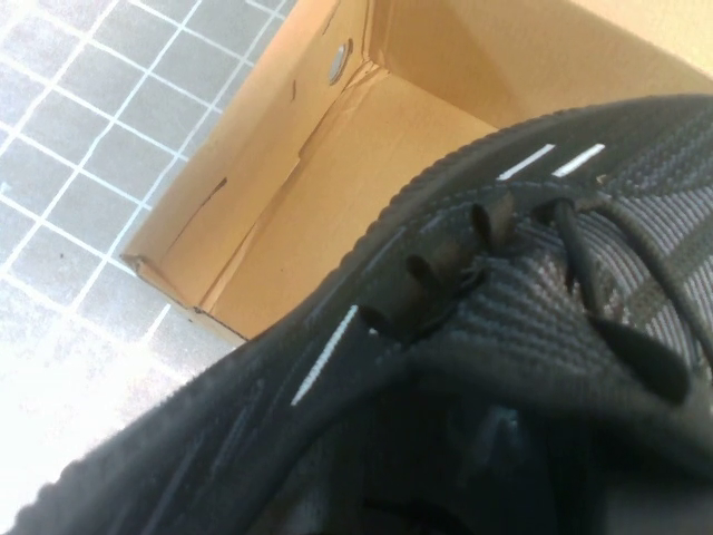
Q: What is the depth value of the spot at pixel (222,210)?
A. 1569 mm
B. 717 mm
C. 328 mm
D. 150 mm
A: C
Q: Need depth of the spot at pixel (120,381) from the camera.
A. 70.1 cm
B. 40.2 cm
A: B
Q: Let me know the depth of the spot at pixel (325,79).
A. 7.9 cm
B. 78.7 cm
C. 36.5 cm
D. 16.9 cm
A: C
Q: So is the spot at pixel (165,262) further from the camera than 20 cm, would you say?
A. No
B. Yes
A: B
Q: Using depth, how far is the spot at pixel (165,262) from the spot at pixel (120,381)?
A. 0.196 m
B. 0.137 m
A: B
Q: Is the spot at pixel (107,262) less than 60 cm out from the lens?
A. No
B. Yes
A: B
